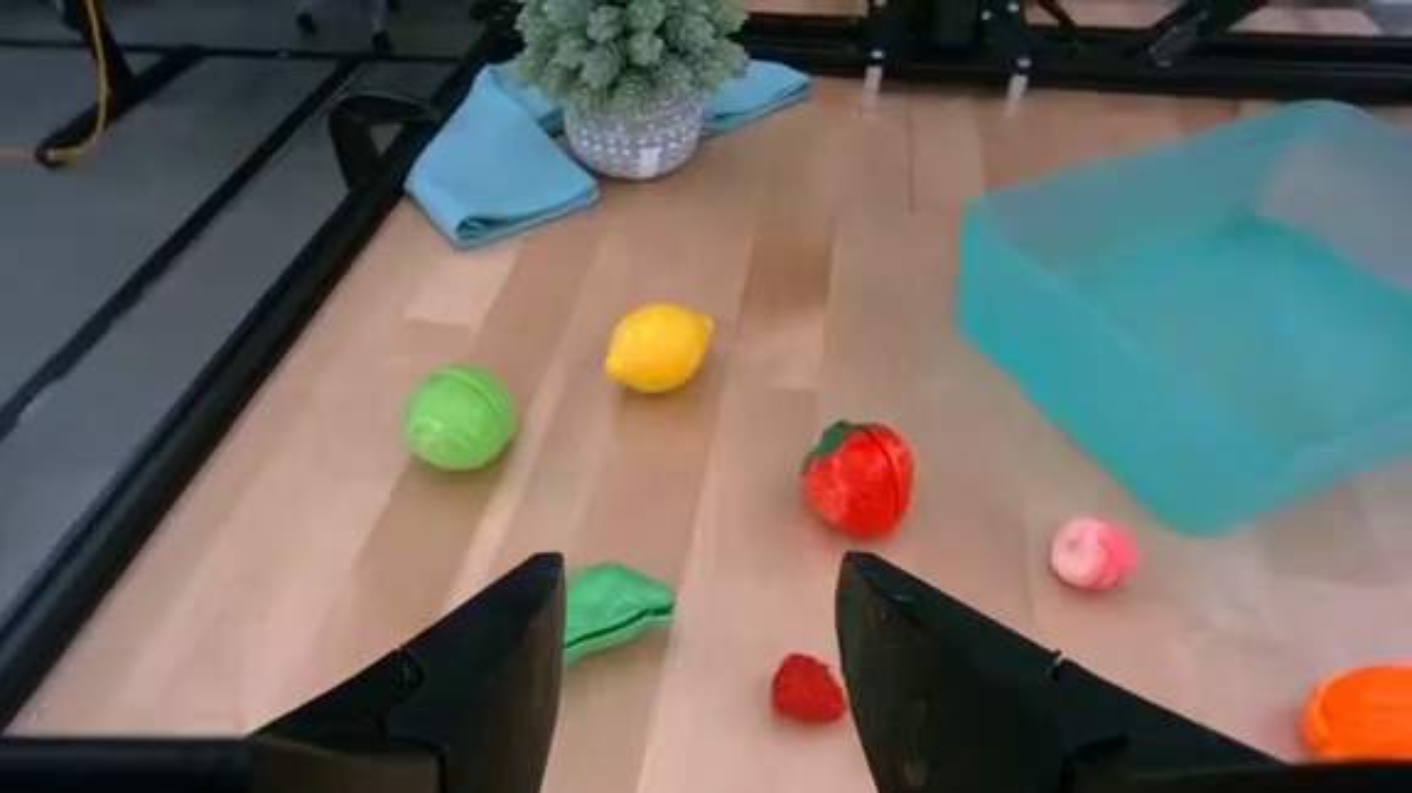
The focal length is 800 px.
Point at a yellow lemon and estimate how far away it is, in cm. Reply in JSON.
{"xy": [661, 335], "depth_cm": 38.0}
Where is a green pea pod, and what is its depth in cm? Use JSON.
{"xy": [617, 600], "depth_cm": 30.1}
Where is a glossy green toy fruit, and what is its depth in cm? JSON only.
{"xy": [460, 425], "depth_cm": 35.4}
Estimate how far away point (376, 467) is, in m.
0.381
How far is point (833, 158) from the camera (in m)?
0.552
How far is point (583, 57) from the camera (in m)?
0.457
